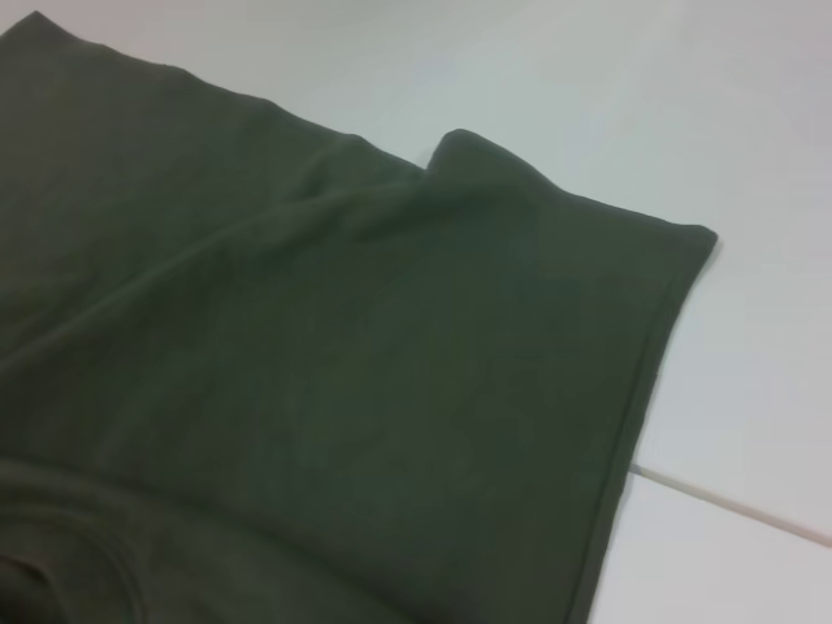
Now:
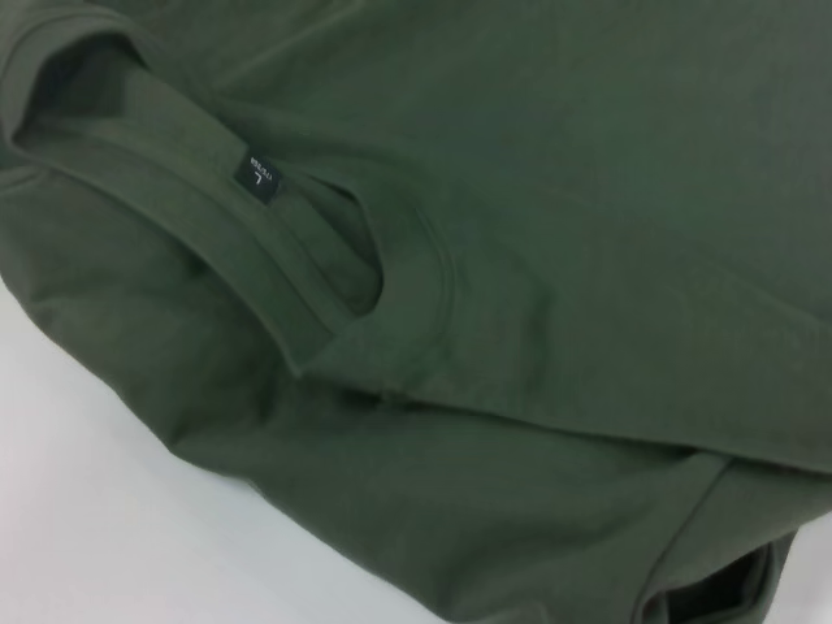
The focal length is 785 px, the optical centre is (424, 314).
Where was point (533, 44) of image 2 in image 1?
[272, 354]
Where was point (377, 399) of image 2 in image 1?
out of view
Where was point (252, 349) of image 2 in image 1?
out of view
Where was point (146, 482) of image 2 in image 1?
out of view
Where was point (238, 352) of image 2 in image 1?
out of view
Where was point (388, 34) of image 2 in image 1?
[124, 349]
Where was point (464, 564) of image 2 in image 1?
out of view
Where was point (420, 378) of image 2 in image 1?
out of view
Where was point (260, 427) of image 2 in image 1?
out of view
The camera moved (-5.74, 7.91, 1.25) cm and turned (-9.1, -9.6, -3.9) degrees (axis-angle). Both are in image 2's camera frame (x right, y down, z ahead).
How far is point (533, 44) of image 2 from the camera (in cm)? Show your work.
In image 1: (272, 354)
Lens distortion: small
Corrected for the turn = (272, 354) rotated by (9.1, 9.6, 3.9) degrees = (407, 223)
Disparity in y = 223 − 44 = 179 px
Pixels from centre = 223 − 314 = -91 px
Depth = (focal length × move down − pixels from centre × move ahead) ÷ disparity = (785 × 7.91 − (-91) × 1.25) ÷ 179 = (6209.35 − (-113.75)) ÷ 179 = 6323.1 ÷ 179 = 35.3 cm
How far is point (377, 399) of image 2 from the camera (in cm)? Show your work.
In image 1: out of view, so can't triangulate
Depth by eye ≈ 26.1 cm
